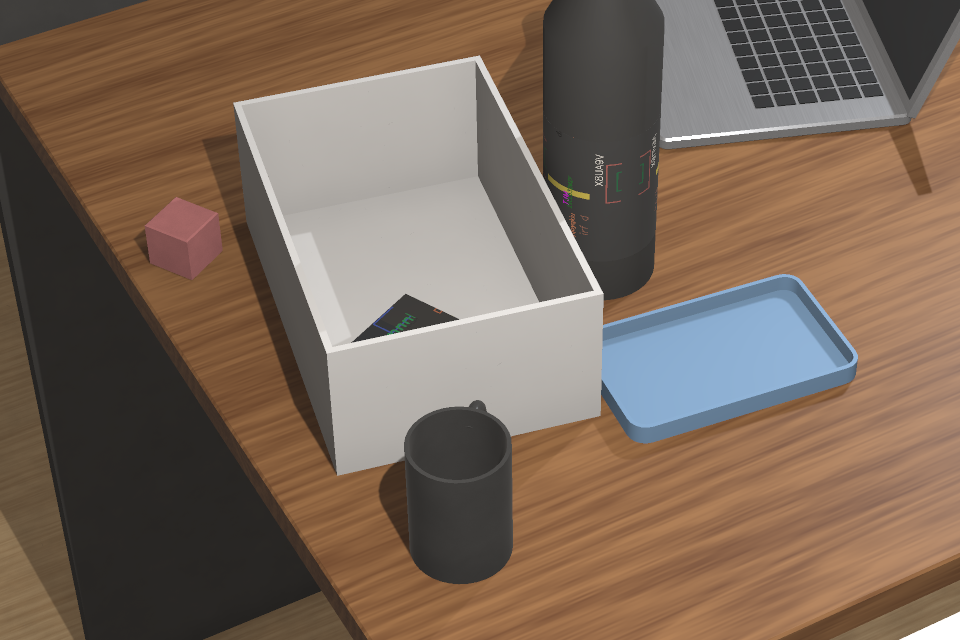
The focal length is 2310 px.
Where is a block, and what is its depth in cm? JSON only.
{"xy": [183, 238], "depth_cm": 179.4}
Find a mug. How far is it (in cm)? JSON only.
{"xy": [459, 512], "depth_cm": 153.2}
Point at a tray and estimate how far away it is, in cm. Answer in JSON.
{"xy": [721, 358], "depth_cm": 173.8}
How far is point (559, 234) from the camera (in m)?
1.683
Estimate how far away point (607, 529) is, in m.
1.615
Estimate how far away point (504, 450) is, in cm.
155.9
